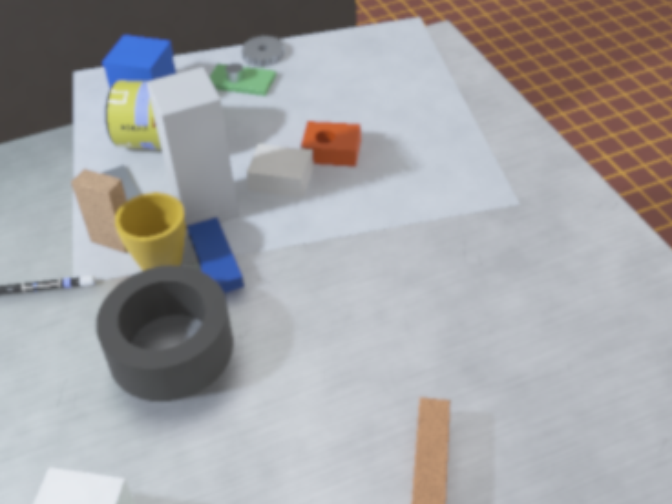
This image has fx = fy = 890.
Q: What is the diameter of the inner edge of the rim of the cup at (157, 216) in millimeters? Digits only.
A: 57
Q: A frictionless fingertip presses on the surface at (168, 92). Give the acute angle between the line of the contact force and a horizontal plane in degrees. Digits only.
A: 90
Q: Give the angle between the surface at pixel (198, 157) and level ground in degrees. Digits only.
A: 90
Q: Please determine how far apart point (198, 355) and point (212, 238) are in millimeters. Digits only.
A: 166
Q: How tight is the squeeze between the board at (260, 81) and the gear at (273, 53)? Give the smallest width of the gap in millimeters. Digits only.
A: 12
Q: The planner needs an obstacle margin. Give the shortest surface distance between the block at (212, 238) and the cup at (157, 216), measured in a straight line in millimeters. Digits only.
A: 8
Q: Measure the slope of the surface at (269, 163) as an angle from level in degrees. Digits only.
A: 0
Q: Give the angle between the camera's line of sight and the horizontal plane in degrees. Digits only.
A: 47
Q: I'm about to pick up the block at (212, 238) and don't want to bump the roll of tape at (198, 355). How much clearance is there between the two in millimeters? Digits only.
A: 8
